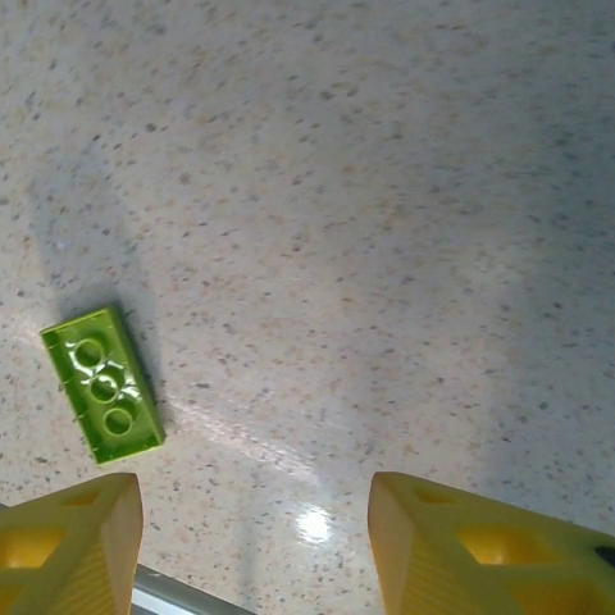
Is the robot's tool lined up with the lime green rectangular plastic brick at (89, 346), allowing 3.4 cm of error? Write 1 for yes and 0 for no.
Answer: 0
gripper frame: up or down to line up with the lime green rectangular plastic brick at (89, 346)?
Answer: down
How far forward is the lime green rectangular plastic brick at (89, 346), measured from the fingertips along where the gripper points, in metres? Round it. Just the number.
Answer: 0.11
